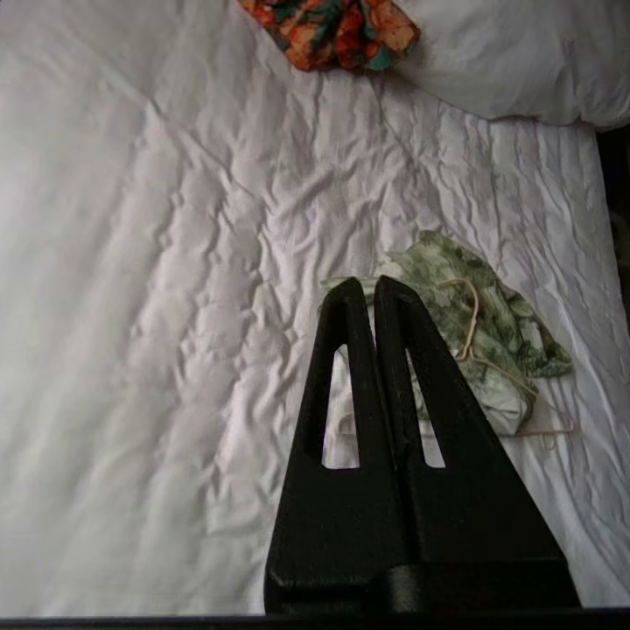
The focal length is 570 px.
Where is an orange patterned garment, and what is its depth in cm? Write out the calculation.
Position in the image: (351, 33)
Opposite edges: (271, 35), (419, 35)
Span in the image = 419 - 271 = 148 px
Physical span ~ 26.0 cm
Depth = focal length * physical span / span in the image = 570 * 26.0 / 148 = 100.1 cm
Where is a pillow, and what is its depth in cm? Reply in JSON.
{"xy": [546, 59], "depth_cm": 106.9}
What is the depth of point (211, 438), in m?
0.62
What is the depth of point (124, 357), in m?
0.61
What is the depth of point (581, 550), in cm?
78.4
